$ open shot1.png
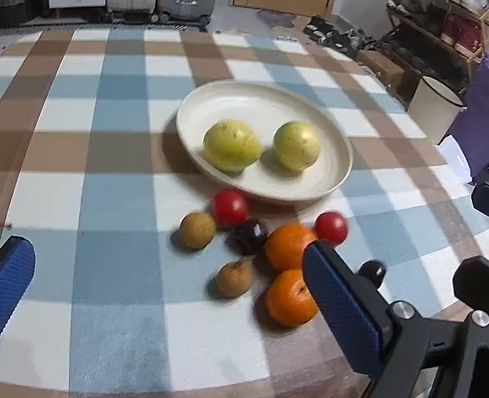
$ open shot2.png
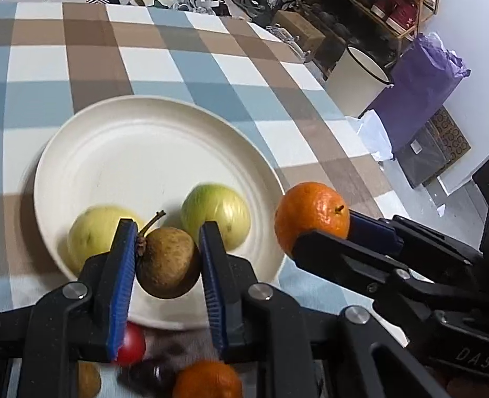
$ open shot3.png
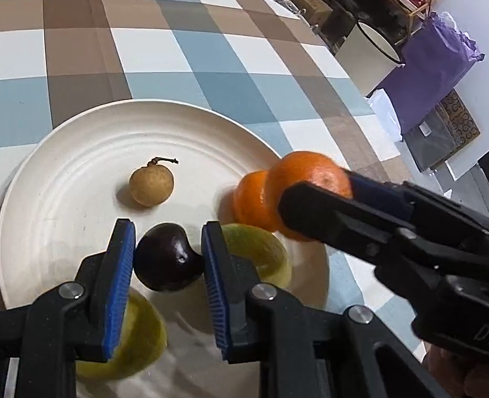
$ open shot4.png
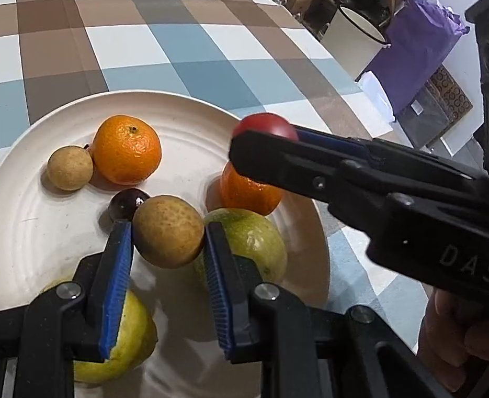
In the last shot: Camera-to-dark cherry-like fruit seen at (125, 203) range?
Around 20 centimeters.
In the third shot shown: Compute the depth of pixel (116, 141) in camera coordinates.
Around 24 centimeters.
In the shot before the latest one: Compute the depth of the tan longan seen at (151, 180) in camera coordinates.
Around 22 centimeters.
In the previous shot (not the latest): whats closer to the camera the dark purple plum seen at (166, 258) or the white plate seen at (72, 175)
The dark purple plum.
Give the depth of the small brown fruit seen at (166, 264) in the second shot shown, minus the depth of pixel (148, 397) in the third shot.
-6 centimeters.
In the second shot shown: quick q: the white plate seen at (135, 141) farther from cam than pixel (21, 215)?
Yes.
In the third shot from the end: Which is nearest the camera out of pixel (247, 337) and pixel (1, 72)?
Pixel (247, 337).
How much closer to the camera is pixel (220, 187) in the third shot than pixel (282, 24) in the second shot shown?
152 centimeters.
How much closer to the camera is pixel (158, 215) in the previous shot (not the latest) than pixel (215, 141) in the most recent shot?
4 centimeters.
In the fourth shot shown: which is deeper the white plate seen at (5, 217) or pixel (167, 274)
Pixel (167, 274).
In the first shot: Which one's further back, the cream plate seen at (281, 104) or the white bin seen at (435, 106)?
The white bin.
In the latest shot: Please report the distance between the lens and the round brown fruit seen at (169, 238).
Around 13 centimeters.
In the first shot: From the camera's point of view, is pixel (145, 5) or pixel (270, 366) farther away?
Pixel (145, 5).
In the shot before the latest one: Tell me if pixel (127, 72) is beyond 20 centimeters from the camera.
Yes.
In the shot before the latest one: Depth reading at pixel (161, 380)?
Around 19 centimeters.
